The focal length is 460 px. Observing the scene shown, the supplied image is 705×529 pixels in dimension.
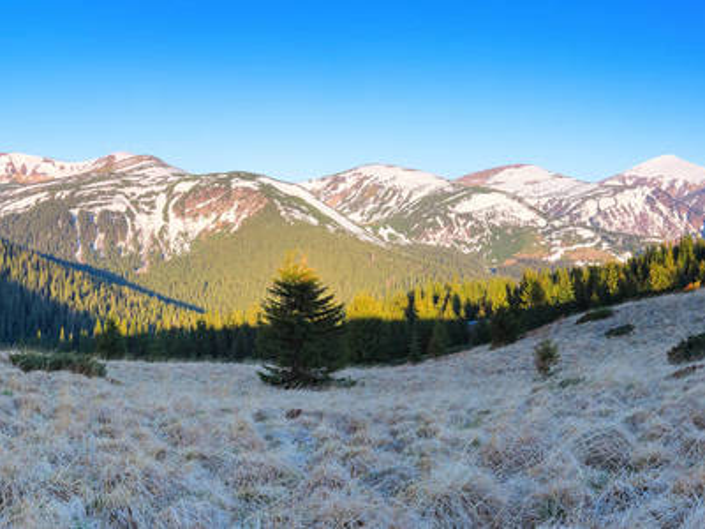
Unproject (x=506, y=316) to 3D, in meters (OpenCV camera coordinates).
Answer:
(15.83, 5.48, 49.37)

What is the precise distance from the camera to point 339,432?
7882mm

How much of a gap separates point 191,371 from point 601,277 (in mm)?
75981

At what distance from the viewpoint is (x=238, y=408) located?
9.97 metres

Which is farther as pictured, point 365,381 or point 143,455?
point 365,381

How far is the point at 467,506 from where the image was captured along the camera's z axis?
4.40m

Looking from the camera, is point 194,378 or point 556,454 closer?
point 556,454

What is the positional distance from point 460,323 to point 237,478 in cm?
7444

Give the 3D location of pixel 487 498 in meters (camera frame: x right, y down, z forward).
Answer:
(1.25, 2.21, 4.45)

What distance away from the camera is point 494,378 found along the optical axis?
27.7 metres

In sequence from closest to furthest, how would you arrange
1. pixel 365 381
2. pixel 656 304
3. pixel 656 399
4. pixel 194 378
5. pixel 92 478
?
pixel 92 478 → pixel 656 399 → pixel 194 378 → pixel 365 381 → pixel 656 304

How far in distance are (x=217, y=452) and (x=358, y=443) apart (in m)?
2.19

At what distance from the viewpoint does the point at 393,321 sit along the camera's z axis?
79398mm

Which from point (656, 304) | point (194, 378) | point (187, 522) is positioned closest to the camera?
point (187, 522)

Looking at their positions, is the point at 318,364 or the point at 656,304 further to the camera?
the point at 656,304

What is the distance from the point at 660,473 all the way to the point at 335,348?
70.3ft

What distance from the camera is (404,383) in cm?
2924

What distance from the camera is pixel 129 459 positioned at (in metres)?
5.24

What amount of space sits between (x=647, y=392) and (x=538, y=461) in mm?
4641

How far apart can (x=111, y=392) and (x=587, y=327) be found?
134 feet

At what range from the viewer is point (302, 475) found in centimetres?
549

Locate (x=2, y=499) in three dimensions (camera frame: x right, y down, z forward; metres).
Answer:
(-3.43, 2.30, 4.26)

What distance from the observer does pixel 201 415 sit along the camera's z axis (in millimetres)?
8662
